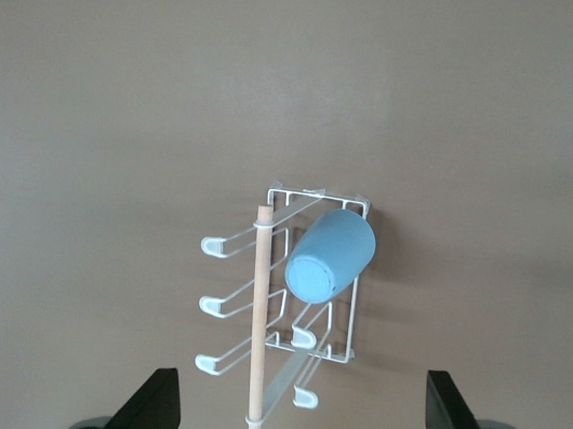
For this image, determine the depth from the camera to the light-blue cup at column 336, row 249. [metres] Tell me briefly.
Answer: Its depth is about 0.411 metres.
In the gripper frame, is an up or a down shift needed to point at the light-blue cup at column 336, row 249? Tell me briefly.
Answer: It's up in the gripper's frame.
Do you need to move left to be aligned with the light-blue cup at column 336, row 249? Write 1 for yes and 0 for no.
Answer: 0
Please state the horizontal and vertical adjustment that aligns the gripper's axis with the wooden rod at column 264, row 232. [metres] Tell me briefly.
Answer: Adjust 0.049 metres left and 0.046 metres up.
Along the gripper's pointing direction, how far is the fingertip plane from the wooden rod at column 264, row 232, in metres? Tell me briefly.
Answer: Still 0.227 metres.
